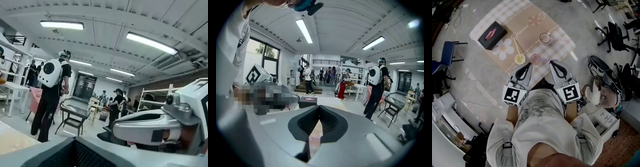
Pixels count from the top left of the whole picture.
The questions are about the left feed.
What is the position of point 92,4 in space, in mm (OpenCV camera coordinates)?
(-150, -1671, 1866)

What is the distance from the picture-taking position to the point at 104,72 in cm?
508.5

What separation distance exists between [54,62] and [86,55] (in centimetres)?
354.0

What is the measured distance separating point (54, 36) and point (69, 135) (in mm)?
3592

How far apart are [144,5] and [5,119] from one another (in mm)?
3647

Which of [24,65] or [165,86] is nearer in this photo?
[24,65]

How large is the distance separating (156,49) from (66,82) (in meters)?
3.01

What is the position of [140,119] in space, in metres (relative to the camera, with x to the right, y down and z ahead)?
(0.075, 0.069, 0.199)

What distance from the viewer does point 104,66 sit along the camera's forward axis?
5061mm

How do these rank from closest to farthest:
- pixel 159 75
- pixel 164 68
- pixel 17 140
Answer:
pixel 17 140 < pixel 164 68 < pixel 159 75

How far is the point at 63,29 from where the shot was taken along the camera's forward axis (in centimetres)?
291.8

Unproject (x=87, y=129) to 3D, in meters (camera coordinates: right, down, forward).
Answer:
(-0.465, 1.446, 2.965)

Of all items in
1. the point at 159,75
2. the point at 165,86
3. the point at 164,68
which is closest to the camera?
the point at 164,68

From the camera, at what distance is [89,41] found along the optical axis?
3565 millimetres

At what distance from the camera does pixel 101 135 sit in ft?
5.69

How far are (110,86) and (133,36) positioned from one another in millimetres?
3240

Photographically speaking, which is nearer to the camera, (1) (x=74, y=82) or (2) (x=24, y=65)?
(2) (x=24, y=65)

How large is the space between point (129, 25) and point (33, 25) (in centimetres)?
310.5

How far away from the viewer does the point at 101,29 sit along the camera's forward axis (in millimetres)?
2755

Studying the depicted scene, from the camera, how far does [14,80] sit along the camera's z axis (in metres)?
2.82

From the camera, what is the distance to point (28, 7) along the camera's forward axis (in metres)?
1.83

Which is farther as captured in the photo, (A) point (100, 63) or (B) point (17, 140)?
(A) point (100, 63)

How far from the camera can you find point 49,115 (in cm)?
138.9
